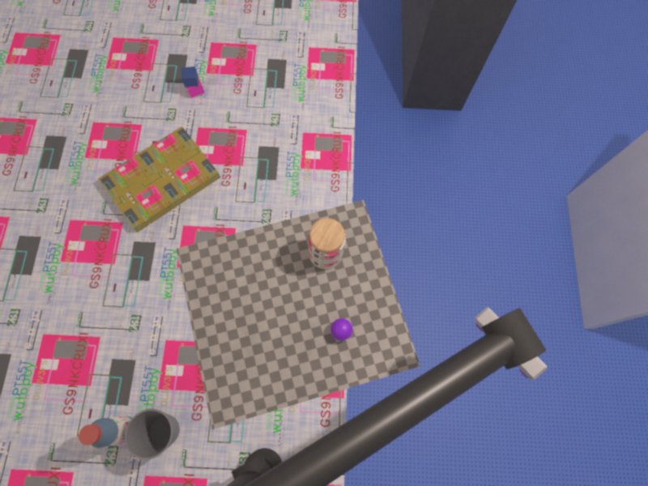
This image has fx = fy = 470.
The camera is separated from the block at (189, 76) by 1031 millimeters.
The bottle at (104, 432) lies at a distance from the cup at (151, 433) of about 125 millimeters.
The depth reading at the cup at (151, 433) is 855 millimeters.
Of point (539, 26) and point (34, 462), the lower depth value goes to point (34, 462).
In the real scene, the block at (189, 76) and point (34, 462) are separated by 819 millimeters, point to point.
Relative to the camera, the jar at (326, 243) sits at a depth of 855 millimeters.
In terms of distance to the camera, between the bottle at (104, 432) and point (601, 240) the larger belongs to point (601, 240).
